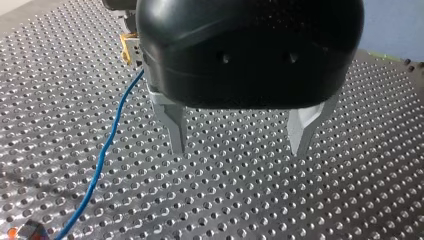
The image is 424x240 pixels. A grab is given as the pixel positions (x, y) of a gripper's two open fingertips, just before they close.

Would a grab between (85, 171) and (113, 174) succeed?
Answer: No

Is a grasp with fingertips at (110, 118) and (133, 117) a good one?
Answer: Yes

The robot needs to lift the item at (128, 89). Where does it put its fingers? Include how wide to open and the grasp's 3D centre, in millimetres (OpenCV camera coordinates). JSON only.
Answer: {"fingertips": [[111, 115], [133, 118]], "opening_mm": 28, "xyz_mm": [-118, -12, 390]}

